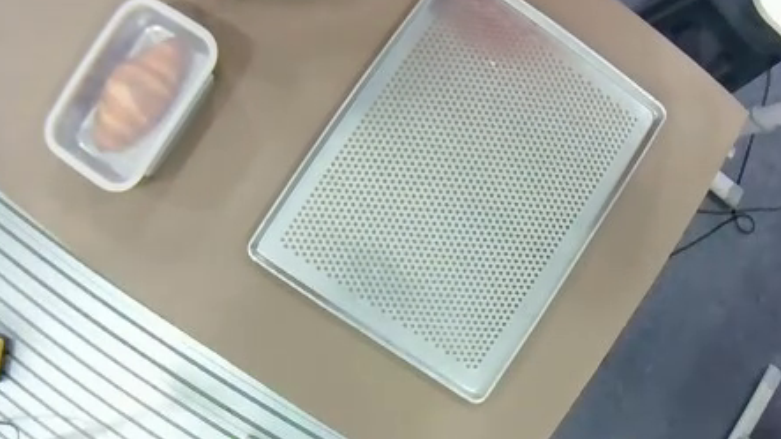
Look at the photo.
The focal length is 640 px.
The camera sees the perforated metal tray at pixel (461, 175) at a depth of 68.6 cm.
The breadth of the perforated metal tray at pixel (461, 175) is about 30.8 cm.
